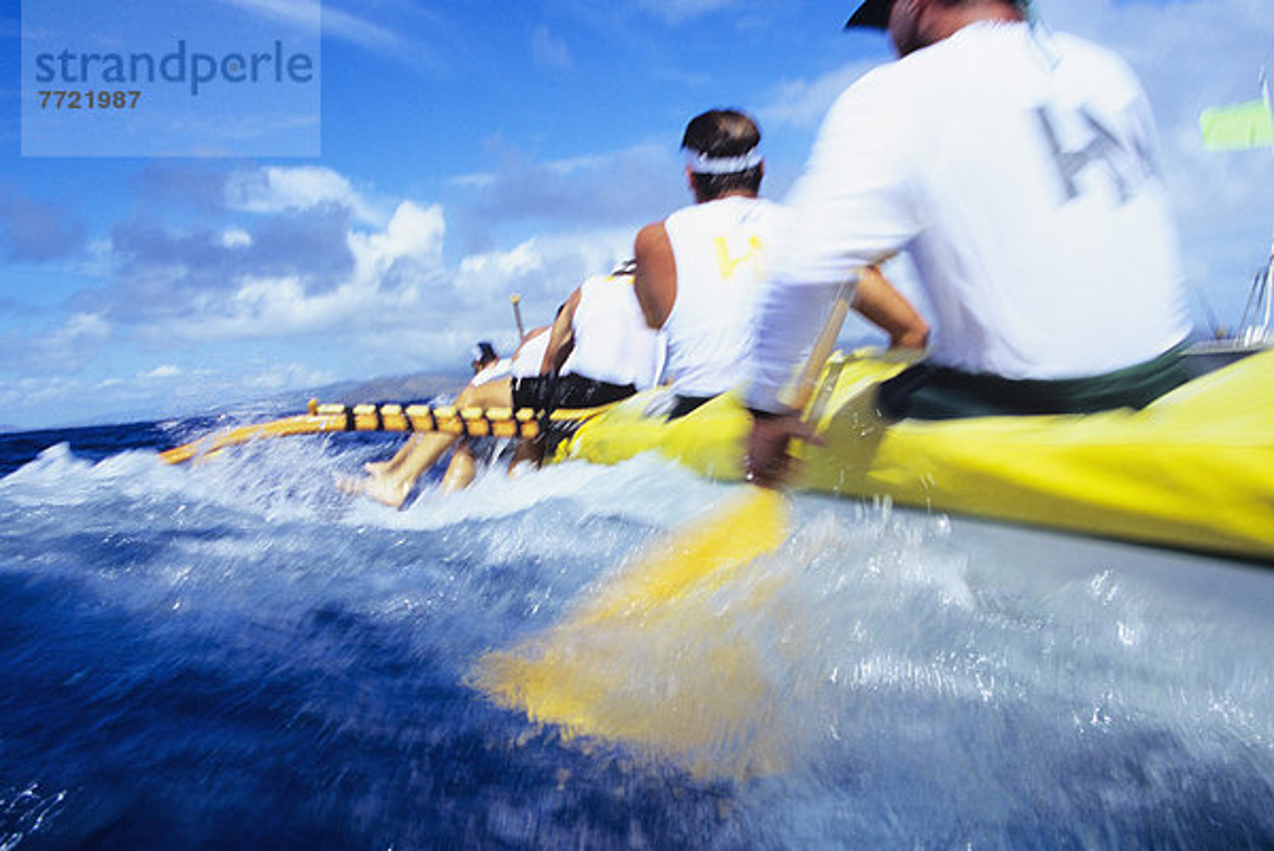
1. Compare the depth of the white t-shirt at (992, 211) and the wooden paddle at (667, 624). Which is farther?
the wooden paddle
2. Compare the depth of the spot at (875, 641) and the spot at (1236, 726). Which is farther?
the spot at (875, 641)
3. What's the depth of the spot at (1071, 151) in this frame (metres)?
1.31 meters
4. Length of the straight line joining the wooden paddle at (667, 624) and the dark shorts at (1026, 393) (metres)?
0.71 meters
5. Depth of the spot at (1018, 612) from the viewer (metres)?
1.35 meters
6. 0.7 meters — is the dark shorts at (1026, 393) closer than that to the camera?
nope
